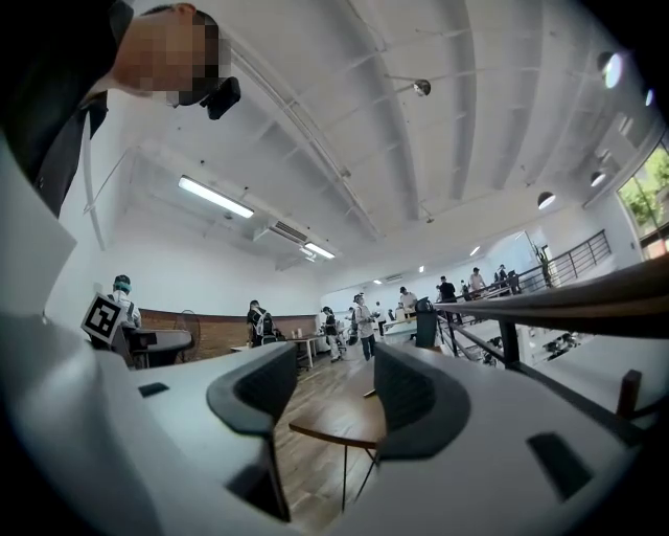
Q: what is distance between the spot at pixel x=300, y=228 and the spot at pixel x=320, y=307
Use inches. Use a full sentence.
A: Taking depth into account, the spot at pixel x=300, y=228 and the spot at pixel x=320, y=307 are 122.6 in apart.
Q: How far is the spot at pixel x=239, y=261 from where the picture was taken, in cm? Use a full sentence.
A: Relative to the camera, the spot at pixel x=239, y=261 sits at a depth of 344.7 cm.
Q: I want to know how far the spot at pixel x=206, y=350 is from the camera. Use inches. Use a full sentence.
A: The camera sees the spot at pixel x=206, y=350 at a depth of 89.0 in.
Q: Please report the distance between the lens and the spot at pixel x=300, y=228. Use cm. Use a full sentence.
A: Seen from the camera, the spot at pixel x=300, y=228 lies at a depth of 364.2 cm.
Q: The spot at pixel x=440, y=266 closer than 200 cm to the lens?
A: No.
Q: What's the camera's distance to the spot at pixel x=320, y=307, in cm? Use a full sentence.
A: The estimated depth of the spot at pixel x=320, y=307 from the camera is 559.3 cm.
